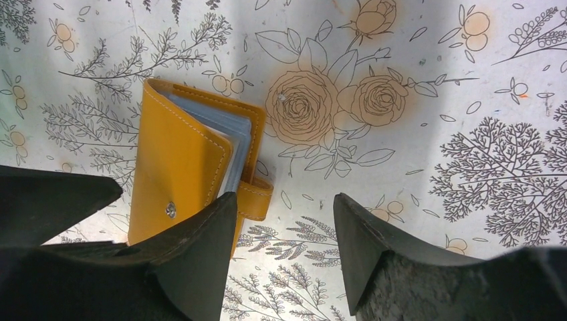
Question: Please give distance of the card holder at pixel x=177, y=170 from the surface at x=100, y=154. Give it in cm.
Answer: Between the card holder at pixel x=177, y=170 and the surface at x=100, y=154, the distance is 9.3 cm.

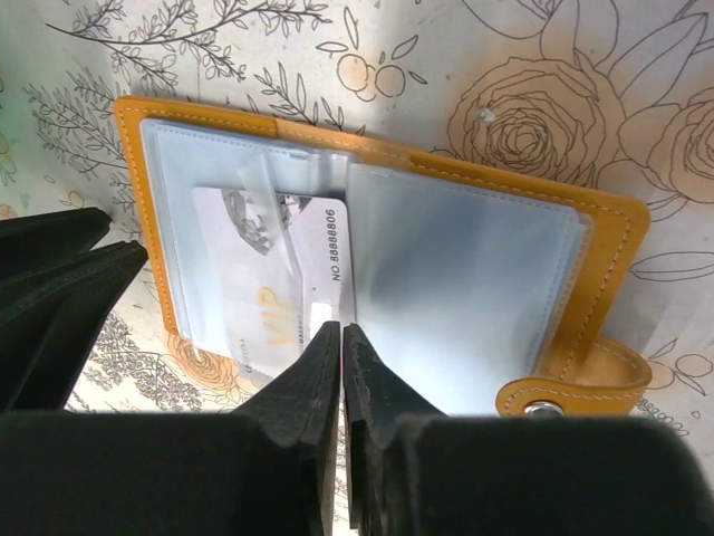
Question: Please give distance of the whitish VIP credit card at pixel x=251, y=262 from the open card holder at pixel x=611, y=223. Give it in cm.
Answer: Between the whitish VIP credit card at pixel x=251, y=262 and the open card holder at pixel x=611, y=223, the distance is 11.0 cm.

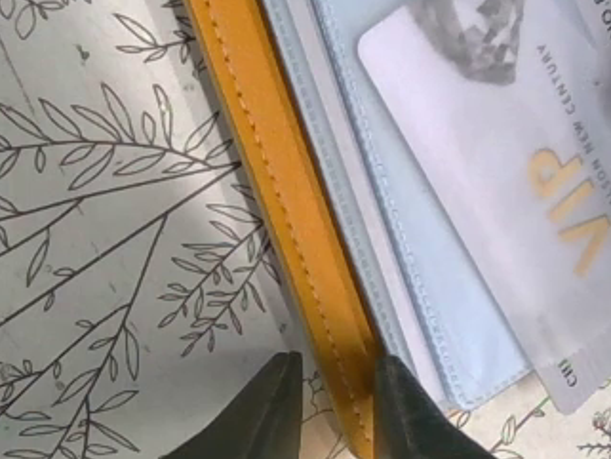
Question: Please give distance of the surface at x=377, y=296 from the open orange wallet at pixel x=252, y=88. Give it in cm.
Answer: Between the surface at x=377, y=296 and the open orange wallet at pixel x=252, y=88, the distance is 4.2 cm.

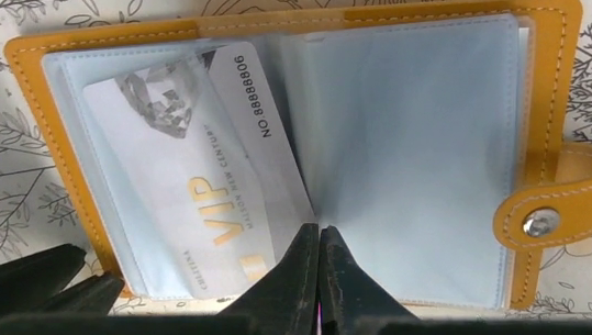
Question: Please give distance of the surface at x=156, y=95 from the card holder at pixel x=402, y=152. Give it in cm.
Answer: Between the surface at x=156, y=95 and the card holder at pixel x=402, y=152, the distance is 7.3 cm.

